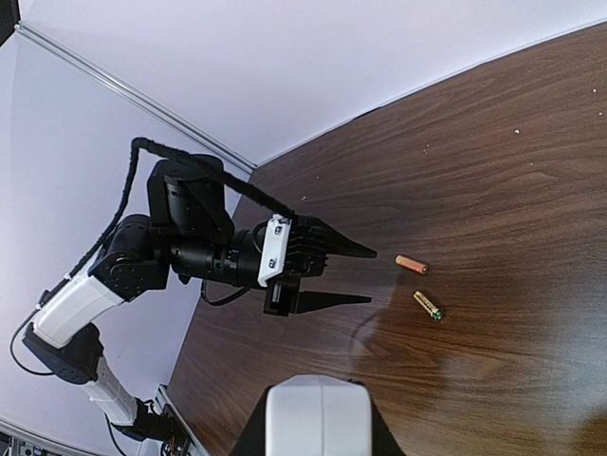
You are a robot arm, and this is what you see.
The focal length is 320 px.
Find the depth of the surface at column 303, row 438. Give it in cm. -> It's roughly 6.2 centimeters from the lens.
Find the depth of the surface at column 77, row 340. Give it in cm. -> It's roughly 36.3 centimeters from the lens.
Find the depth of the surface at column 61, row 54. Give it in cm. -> It's roughly 66.6 centimeters from the lens.
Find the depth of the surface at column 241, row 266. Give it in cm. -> It's roughly 29.6 centimeters from the lens.
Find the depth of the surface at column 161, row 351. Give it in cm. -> It's roughly 79.5 centimeters from the lens.
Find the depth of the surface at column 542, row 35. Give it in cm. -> It's roughly 32.1 centimeters from the lens.
